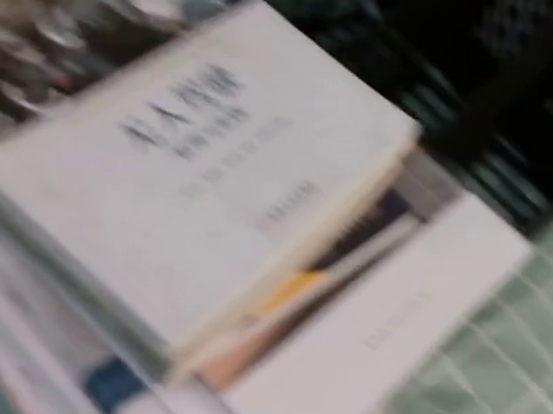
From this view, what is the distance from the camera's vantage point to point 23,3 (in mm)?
381

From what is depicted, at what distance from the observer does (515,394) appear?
466 mm

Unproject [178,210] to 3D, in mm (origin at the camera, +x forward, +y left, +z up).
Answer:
(328, 40, -1)

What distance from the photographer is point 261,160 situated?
14.08 inches

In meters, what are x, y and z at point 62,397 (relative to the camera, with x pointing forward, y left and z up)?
(0.343, 0.090, -0.080)

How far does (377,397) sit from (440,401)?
98mm

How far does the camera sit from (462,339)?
0.476 m

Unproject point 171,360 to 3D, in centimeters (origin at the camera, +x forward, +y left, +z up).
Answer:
(30.1, 3.9, -5.7)

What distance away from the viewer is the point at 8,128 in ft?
1.093

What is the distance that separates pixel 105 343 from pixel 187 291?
0.191 ft

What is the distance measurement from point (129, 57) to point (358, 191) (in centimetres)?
12.3

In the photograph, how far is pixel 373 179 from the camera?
382mm

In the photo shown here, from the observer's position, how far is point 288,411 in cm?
34.4

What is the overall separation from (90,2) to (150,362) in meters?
0.182

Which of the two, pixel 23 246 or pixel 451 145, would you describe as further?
pixel 451 145

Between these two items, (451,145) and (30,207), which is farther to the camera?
(451,145)

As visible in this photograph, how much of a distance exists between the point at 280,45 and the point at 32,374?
197 mm

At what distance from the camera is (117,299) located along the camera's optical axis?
0.297 metres

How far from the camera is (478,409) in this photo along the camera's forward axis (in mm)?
451

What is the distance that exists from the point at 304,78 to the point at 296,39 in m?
0.028
